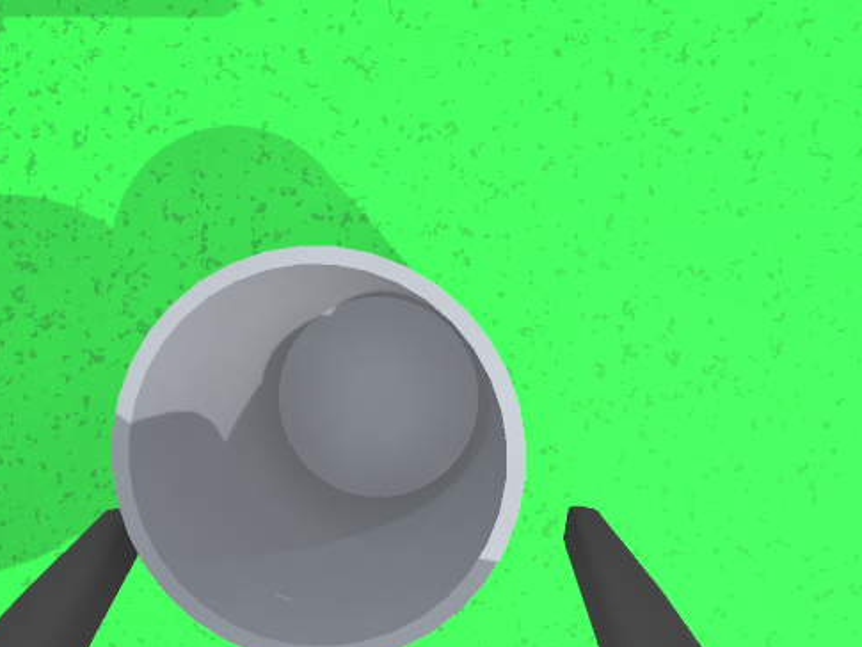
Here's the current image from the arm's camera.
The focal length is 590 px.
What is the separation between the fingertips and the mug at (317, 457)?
7.8 cm
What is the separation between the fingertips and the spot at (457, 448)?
7.7 cm
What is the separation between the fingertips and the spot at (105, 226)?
14.3 cm
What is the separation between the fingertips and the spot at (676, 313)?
12.6 cm
